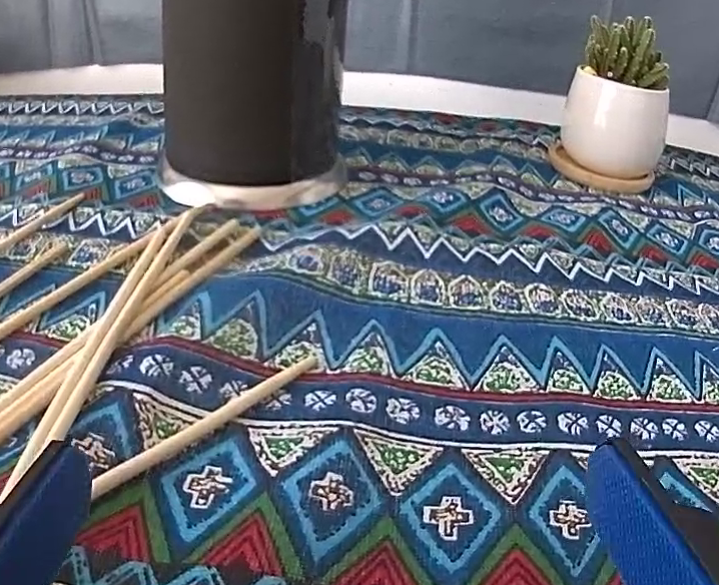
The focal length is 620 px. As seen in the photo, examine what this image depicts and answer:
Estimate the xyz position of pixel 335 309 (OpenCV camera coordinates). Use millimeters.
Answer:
(-10, 7, 253)

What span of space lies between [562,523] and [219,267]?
0.18m

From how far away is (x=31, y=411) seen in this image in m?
0.18

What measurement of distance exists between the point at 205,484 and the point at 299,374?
0.06 m

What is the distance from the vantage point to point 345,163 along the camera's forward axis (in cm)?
39.0

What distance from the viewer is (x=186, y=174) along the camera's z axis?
334 millimetres

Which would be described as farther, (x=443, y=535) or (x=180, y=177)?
(x=180, y=177)

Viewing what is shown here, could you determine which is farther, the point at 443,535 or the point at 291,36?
the point at 291,36

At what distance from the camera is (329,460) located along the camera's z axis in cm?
18.3

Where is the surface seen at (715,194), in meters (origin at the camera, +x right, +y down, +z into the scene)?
(0.281, -0.074, 0.423)

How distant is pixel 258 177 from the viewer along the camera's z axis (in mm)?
328

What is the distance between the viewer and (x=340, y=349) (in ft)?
0.77

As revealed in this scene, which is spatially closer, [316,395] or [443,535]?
[443,535]

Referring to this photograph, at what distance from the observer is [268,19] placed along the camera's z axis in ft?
0.93

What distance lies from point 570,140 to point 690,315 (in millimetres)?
184

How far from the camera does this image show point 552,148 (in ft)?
1.42

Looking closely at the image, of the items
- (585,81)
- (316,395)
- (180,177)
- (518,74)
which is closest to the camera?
(316,395)

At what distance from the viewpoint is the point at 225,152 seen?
1.046ft

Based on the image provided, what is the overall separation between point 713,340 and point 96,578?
10.41 inches

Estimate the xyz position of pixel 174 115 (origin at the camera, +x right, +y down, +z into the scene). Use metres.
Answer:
(-0.101, -0.097, 0.320)

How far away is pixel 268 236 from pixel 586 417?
17.6 centimetres

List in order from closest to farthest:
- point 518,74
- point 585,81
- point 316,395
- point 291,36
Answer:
point 316,395
point 291,36
point 585,81
point 518,74
